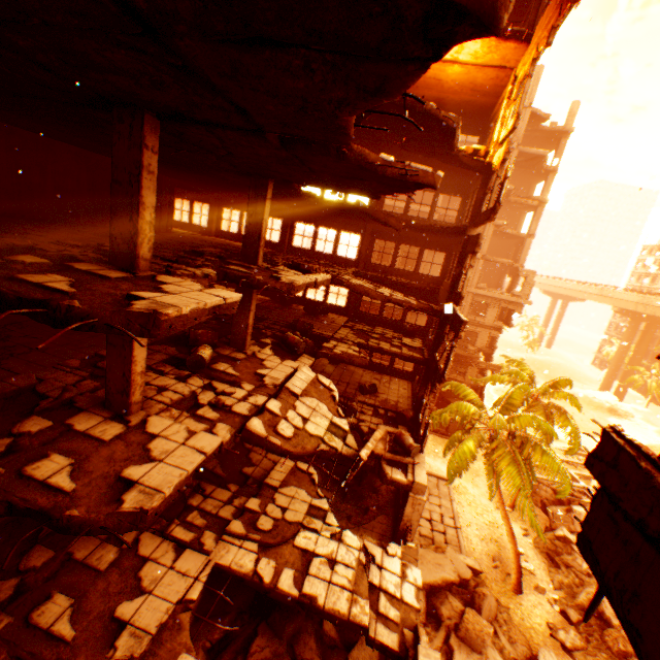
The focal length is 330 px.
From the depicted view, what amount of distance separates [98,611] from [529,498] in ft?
58.9

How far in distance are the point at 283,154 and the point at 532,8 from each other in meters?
12.6

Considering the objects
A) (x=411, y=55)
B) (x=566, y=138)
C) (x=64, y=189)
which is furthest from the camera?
(x=566, y=138)

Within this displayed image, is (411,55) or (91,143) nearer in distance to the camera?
(411,55)

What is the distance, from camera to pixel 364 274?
57.7 feet

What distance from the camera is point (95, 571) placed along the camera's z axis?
6.79m

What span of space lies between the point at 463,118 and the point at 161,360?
18.2m

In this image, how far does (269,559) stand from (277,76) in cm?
912

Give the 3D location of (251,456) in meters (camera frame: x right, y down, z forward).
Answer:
(-2.81, 4.50, 11.75)

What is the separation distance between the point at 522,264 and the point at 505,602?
2883cm

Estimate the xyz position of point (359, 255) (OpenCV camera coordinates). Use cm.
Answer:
(176, -448, 1978)

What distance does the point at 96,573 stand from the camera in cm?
675

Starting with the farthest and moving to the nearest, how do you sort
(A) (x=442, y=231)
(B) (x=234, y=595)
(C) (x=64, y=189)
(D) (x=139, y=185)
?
1. (A) (x=442, y=231)
2. (C) (x=64, y=189)
3. (B) (x=234, y=595)
4. (D) (x=139, y=185)

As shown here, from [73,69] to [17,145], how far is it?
9.12 metres

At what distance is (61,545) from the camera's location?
282 inches

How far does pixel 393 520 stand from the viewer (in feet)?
44.2

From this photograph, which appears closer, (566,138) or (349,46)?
(349,46)

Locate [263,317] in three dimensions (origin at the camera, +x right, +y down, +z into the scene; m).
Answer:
(-3.33, -0.65, 16.52)

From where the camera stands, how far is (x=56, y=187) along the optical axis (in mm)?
11602

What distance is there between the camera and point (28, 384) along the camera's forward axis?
7152mm

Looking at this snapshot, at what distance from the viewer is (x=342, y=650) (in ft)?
27.9

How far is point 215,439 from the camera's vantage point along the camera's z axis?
261 inches

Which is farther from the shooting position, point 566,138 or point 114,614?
point 566,138
